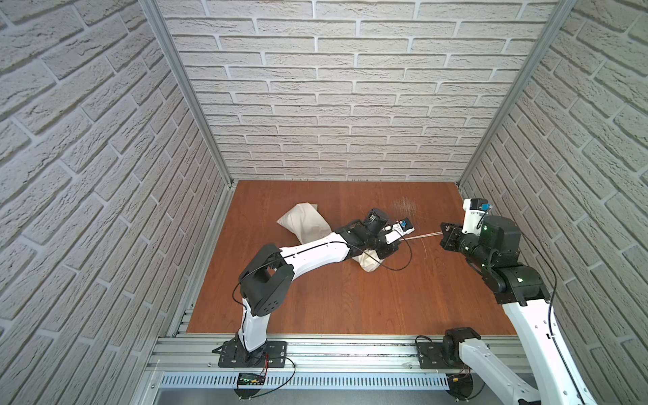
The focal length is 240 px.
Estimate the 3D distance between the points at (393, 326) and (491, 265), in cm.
43.8
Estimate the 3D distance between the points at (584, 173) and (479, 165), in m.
0.497
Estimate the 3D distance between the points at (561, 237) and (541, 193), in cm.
15.2
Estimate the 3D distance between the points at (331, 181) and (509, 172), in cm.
75.1
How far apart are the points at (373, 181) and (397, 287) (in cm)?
56.8
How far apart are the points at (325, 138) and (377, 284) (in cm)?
64.3
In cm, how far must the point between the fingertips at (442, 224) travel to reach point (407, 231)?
10.2
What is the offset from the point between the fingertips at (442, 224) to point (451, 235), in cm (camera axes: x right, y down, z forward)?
-2.7, 2.0, -10.5
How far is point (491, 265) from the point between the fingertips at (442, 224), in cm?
22.2
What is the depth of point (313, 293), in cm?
87.6
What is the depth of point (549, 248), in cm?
76.0
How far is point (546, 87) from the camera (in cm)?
77.8
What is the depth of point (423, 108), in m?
0.968
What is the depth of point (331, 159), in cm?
116.5
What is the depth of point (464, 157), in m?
1.153
